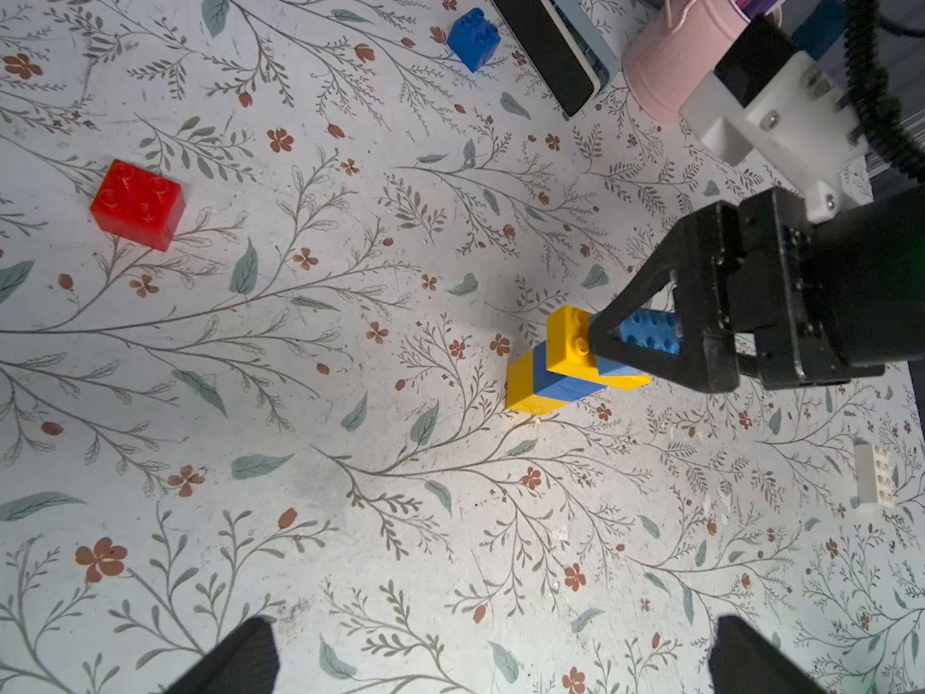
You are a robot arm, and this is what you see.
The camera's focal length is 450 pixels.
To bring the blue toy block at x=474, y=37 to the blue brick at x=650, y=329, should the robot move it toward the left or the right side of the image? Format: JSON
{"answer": "right"}
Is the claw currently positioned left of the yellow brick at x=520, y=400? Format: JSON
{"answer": true}
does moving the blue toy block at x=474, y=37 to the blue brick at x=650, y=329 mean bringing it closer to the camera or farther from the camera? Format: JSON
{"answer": "closer"}
